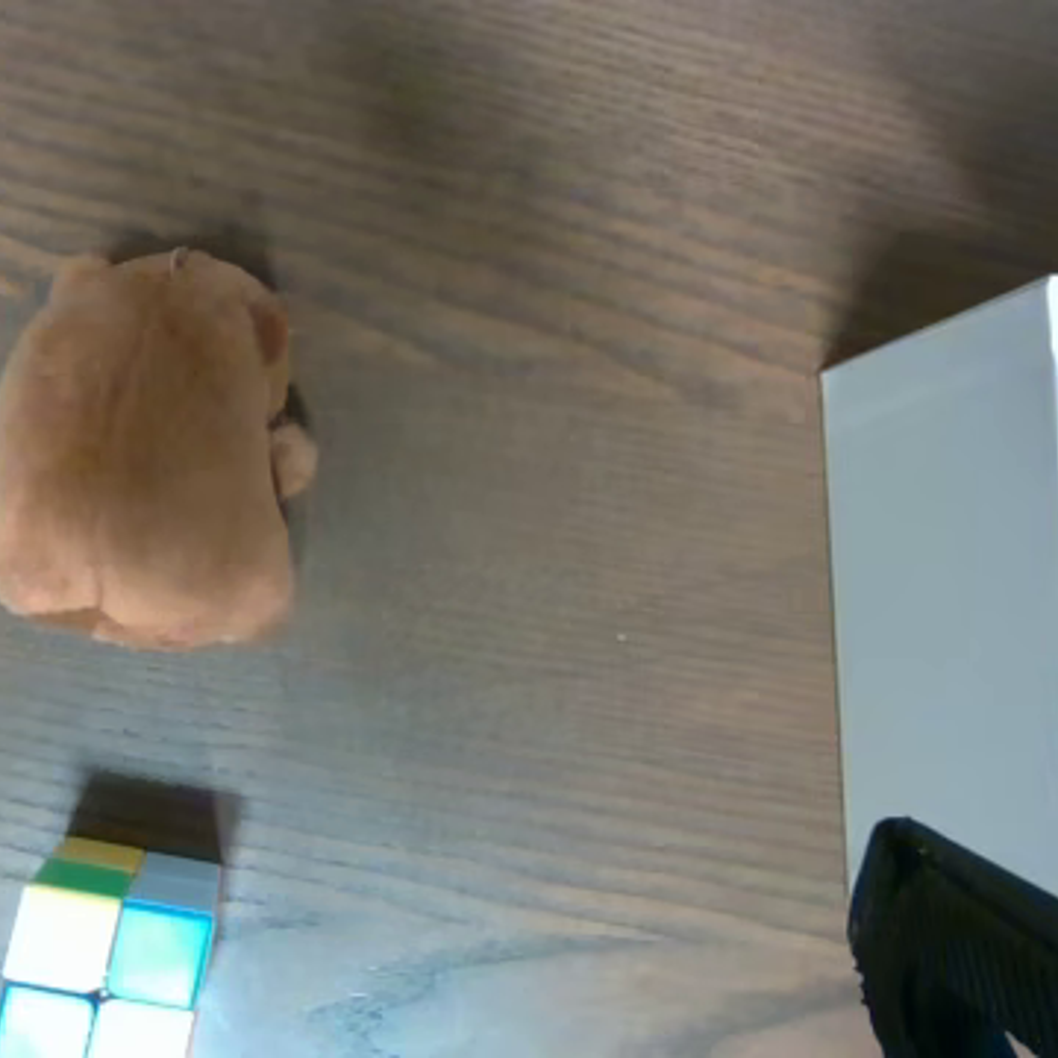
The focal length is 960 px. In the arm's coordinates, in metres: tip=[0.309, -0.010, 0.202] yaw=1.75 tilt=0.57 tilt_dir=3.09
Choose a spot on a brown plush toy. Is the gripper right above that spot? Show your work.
Brown plush toy: pixel (130, 542)
Going straight down, the gripper lands at: (289, 700)
Gap right in the picture ≈ -0.042 m
Gap up in the picture ≈ 0.043 m
Picture right, in the arm's axes = (cos(yaw), sin(yaw)) = (cos(1.75), sin(1.75)) = (-0.178, 0.984)
Picture up, in the arm's axes = (-sin(yaw), cos(yaw)) = (-0.984, -0.178)
Move = gap right × picture right + gap up × picture up = -0.042 × (-0.178, 0.984) + 0.043 × (-0.984, -0.178) = (-0.035, -0.049) m
Target = tip + move = (0.309, -0.010) + (-0.035, -0.049) = (0.274, -0.059) m
Length of the move = √((-0.035)² + (-0.049)²) = 0.060 m
Lined up (within 0.02 m)? 0.060 ≥ 0.02, so no
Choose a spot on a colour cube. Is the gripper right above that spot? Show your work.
Colour cube: pixel (110, 938)
Going straight down, the gripper lands at: (289, 700)
Gap right in the picture ≈ -0.048 m
Gap up in the picture ≈ -0.060 m
Picture right, in the arm's axes = (cos(yaw), sin(yaw)) = (cos(1.75), sin(1.75)) = (-0.178, 0.984)
Picture up, in the arm's axes = (-sin(yaw), cos(yaw)) = (-0.984, -0.178)
Move = gap right × picture right + gap up × picture up = -0.048 × (-0.178, 0.984) + (-0.060) × (-0.984, -0.178) = (0.068, -0.037) m
Target = tip + move = (0.309, -0.010) + (0.068, -0.037) = (0.377, -0.047) m
Length of the move = √(0.068² + (-0.037)²) = 0.077 m
Lined up (within 0.02 m)? 0.077 ≥ 0.02, so no
